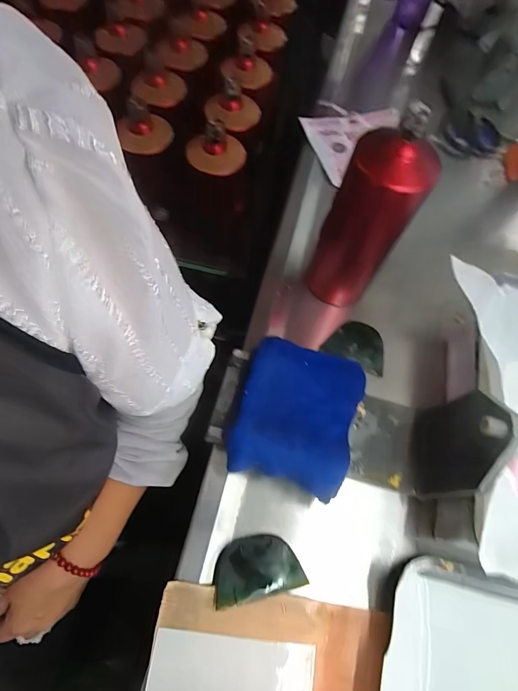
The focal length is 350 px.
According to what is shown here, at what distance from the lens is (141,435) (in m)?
0.33

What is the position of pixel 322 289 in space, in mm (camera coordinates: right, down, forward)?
(81, -66, 477)

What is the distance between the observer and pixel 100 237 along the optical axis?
0.468 feet

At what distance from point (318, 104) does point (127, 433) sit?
62.3 cm

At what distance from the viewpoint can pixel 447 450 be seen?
0.34m

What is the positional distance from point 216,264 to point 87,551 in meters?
0.49

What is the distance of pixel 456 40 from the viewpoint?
81.6 cm

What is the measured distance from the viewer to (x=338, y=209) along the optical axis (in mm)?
403

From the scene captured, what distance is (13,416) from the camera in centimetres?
16.2

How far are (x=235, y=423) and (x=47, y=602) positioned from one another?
25.4cm

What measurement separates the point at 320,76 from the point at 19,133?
0.77 metres

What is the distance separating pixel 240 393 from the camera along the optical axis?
0.37m

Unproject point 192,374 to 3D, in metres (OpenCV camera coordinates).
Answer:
(-0.059, 0.029, 0.301)

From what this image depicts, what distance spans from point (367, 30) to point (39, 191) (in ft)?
3.34

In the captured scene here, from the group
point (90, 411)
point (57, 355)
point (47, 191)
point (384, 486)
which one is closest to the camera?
point (47, 191)

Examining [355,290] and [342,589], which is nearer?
[342,589]

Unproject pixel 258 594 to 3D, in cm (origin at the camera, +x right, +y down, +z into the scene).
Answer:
(-0.1, 23.9, 30.2)

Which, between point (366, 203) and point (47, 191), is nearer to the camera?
point (47, 191)

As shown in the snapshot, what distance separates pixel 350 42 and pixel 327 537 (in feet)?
3.26

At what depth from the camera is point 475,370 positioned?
16.28 inches

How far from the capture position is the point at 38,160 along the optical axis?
4.51 inches

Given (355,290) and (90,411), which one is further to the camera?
(355,290)

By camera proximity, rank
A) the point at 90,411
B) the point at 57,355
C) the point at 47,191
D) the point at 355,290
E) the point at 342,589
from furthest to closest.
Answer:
the point at 355,290 > the point at 342,589 > the point at 90,411 > the point at 57,355 > the point at 47,191
